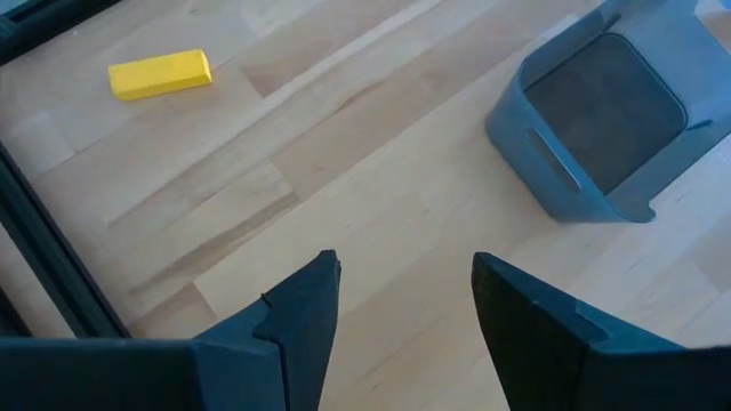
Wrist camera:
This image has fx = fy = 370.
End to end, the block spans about 7.7 cm.
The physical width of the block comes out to 2.8 cm.
